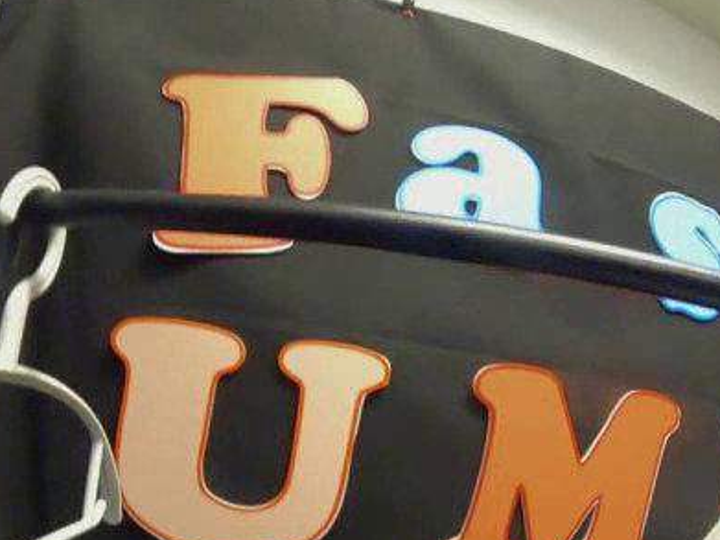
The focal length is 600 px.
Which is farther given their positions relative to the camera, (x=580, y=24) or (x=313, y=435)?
(x=580, y=24)

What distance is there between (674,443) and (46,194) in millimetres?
852

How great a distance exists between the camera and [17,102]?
70.9 cm

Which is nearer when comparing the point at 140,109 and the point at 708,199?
the point at 140,109

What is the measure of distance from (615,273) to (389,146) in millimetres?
617

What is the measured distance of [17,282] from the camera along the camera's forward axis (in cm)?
21.5

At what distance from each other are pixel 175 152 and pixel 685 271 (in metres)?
0.650

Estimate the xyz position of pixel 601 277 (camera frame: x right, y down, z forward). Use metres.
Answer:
(0.091, -0.001, 0.211)

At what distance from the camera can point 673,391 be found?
77.2 centimetres

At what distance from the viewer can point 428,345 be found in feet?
2.297

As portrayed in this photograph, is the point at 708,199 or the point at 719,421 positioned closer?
the point at 719,421

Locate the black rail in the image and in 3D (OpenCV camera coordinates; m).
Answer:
(466, 236), at (0.039, -0.015, 0.211)

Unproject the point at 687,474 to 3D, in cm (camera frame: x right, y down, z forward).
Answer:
(50.9, 30.0, 73.8)

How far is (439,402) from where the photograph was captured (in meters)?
0.682

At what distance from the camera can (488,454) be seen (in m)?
0.671

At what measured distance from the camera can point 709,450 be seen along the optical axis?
2.499 ft

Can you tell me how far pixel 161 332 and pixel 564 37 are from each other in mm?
960

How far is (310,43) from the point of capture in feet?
2.766
